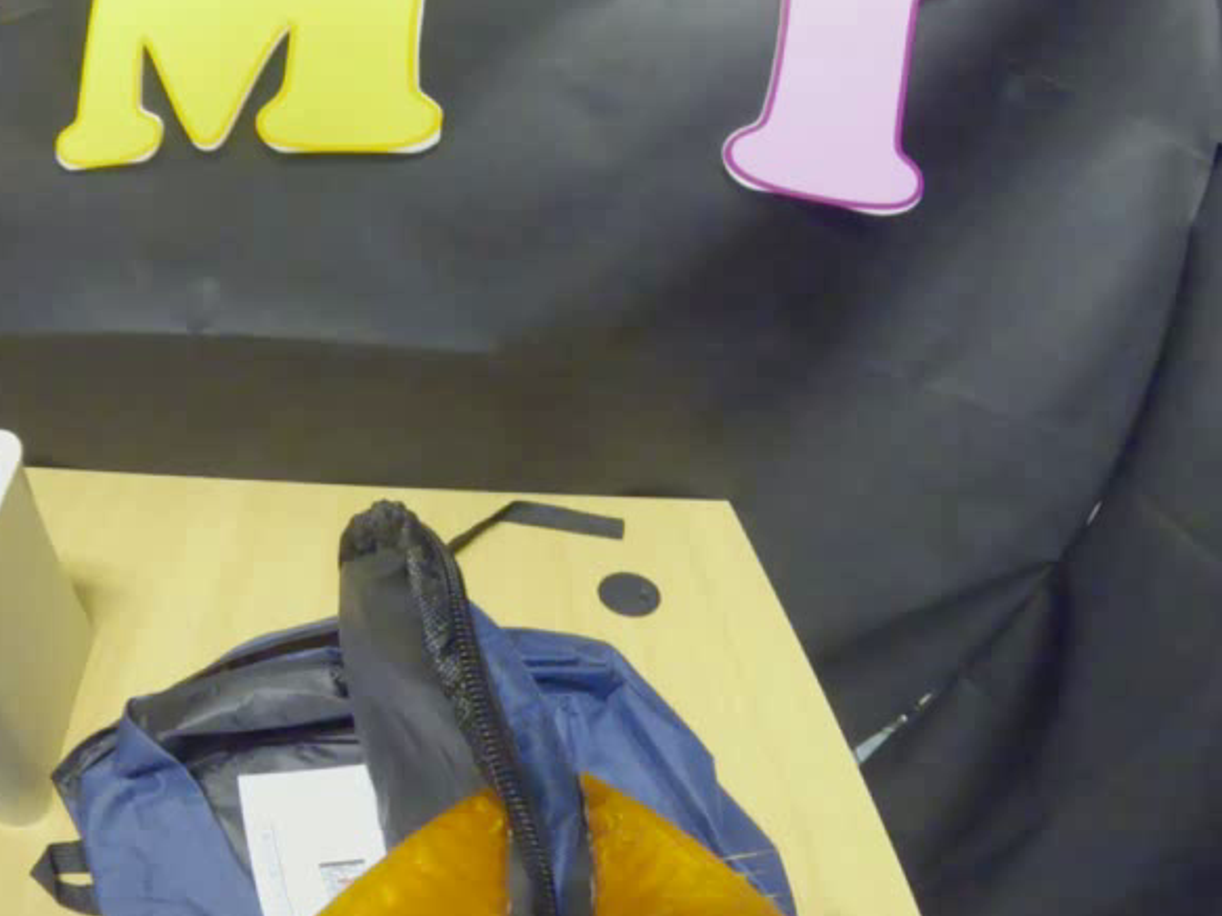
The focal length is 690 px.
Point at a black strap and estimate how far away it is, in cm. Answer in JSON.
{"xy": [581, 525], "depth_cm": 66.7}
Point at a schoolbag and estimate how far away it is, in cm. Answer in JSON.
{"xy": [158, 816], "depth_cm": 31.4}
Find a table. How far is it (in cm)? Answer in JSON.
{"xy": [200, 562], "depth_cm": 56.6}
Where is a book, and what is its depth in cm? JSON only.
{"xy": [315, 845], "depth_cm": 33.0}
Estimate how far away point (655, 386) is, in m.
0.596
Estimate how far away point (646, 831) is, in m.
0.118
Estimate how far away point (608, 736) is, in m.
0.421
